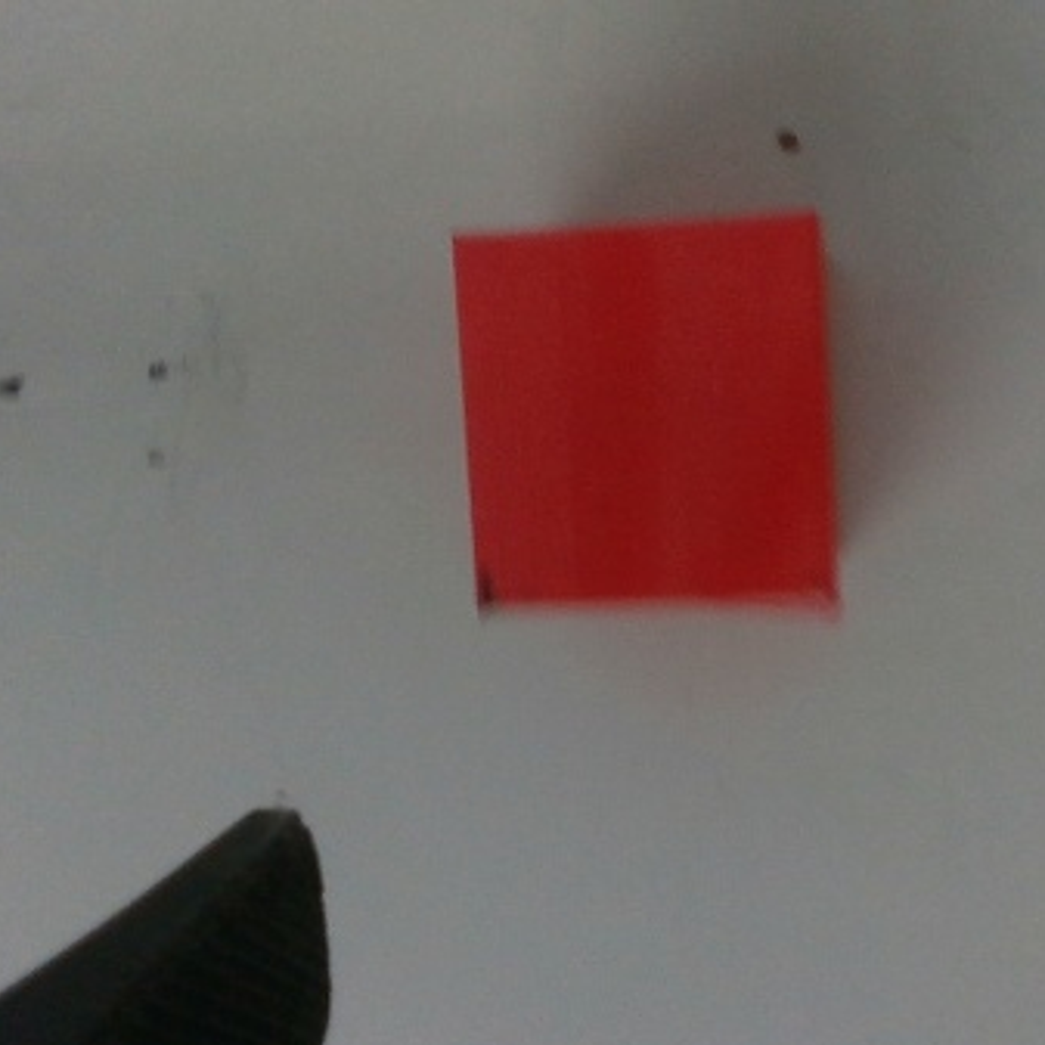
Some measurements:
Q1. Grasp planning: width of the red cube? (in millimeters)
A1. approx. 49 millimetres

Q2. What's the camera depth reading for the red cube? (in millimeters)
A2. approx. 184 millimetres

